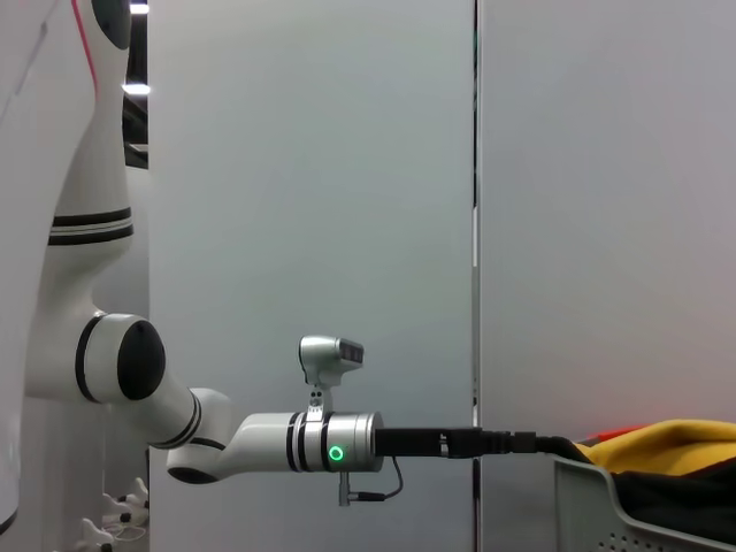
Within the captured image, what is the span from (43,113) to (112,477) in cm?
265.9

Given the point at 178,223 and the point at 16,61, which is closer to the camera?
the point at 16,61

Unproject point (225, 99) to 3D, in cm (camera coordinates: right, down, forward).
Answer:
(-17.7, -21.2, 83.0)

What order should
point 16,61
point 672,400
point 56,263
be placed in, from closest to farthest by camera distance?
point 16,61, point 56,263, point 672,400

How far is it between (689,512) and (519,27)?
21.03 inches

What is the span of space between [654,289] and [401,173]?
12.09 inches

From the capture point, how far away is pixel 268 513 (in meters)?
0.82

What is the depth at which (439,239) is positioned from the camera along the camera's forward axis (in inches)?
31.22

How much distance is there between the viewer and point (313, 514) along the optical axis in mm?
814

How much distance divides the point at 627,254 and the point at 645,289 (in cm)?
4.2

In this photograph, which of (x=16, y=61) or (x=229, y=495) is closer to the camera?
(x=16, y=61)

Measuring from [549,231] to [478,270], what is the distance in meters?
0.09

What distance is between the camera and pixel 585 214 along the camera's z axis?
2.544 feet

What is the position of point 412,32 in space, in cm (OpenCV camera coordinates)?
(4.2, -28.1, 80.1)

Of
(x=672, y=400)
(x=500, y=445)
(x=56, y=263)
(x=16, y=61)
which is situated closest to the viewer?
(x=16, y=61)

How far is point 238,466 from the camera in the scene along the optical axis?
2.024 feet

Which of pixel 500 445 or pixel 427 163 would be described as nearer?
pixel 500 445

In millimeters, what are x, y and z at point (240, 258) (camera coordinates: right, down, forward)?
(-159, -23, 822)

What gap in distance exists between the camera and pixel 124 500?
2.67 m

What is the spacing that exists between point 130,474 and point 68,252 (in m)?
2.47

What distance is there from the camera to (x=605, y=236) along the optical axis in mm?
773

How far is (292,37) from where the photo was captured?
2.690 ft

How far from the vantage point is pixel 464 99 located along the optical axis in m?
0.79
